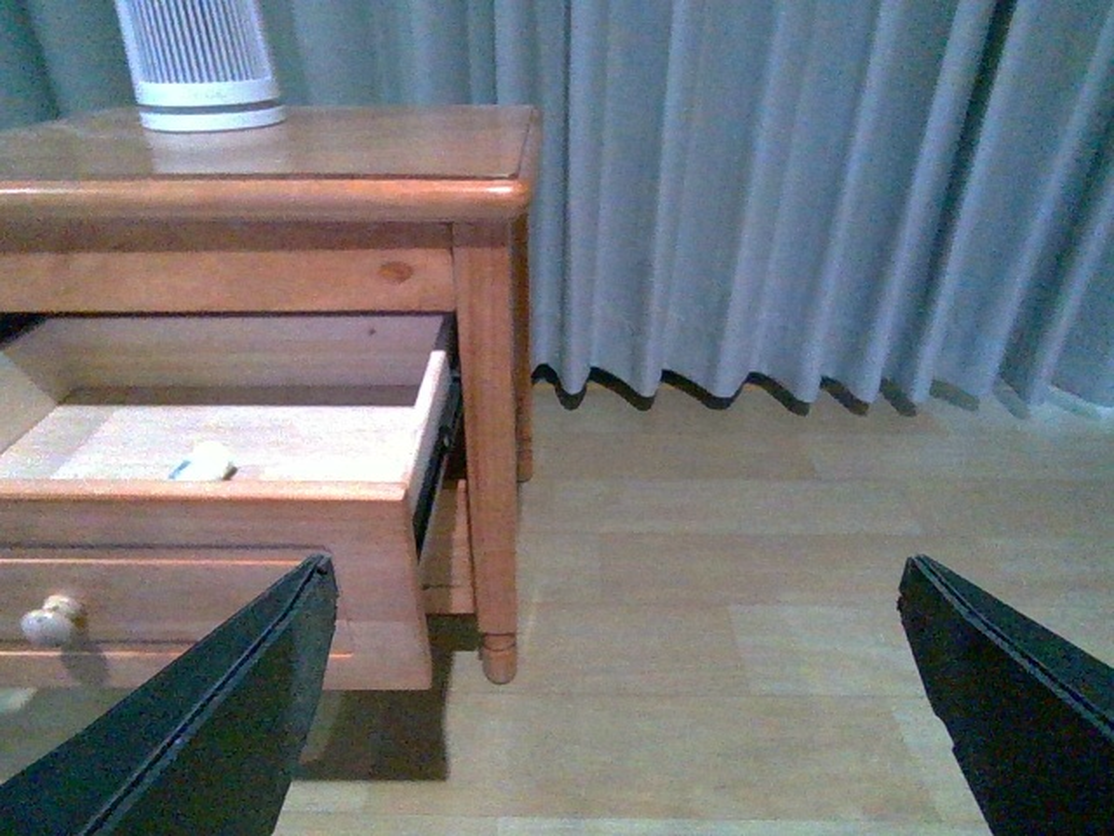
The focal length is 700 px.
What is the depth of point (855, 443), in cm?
115.7
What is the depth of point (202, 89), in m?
0.617
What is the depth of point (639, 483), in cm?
105.8
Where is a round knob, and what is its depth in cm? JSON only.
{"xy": [53, 626], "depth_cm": 34.0}
